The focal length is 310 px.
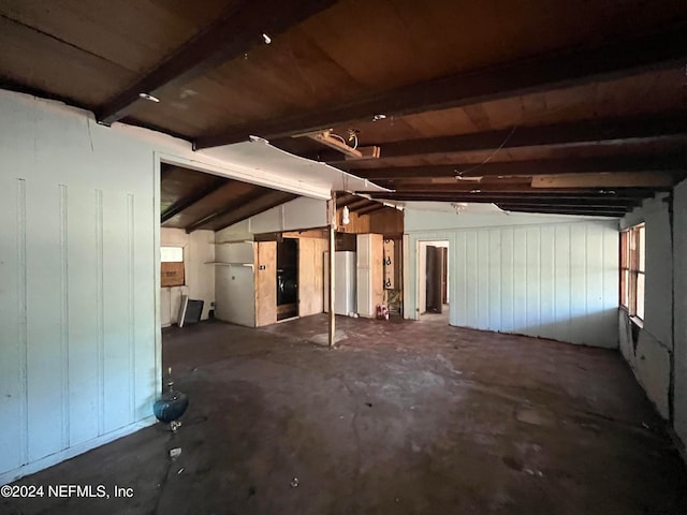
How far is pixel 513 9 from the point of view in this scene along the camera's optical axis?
1.07 m

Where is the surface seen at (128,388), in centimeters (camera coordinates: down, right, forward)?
(112, -184, 267)

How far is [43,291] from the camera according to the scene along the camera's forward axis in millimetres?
2205

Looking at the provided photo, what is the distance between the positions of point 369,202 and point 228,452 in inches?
227

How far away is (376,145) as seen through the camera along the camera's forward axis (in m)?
2.64

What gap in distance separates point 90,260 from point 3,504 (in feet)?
5.22

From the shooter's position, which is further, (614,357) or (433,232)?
(433,232)

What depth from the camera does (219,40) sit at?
4.28ft

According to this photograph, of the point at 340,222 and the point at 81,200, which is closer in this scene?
the point at 81,200

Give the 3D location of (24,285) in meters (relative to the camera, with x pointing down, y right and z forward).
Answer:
(0.19, -2.16, 2.12)

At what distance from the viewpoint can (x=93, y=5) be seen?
3.98 feet

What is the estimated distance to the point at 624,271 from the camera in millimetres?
4812

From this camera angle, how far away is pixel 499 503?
192 centimetres

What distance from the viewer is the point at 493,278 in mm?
6168

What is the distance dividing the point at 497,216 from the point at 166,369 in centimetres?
617

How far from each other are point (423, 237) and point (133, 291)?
5771mm

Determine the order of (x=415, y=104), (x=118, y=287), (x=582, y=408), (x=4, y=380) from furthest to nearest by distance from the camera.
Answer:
(x=582, y=408) → (x=118, y=287) → (x=4, y=380) → (x=415, y=104)

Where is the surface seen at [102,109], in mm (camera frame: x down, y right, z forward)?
(-1089, -1778, 2307)

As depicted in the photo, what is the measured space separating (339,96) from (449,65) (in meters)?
0.63

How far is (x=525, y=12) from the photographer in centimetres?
108

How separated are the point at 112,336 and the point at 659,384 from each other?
4940 mm

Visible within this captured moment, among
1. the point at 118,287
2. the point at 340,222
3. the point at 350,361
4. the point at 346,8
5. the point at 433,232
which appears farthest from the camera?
the point at 433,232
